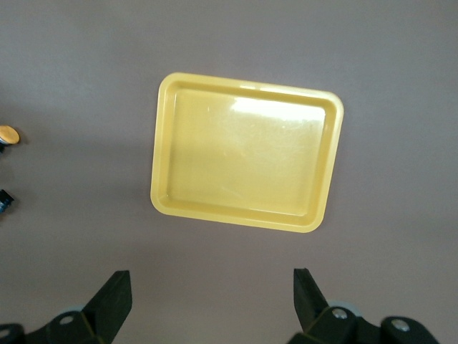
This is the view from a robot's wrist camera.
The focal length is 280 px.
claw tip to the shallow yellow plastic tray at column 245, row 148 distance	0.385 metres
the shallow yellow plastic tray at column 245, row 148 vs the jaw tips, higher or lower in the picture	higher
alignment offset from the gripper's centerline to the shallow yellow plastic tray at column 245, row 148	0.043 metres to the right, 0.063 metres up
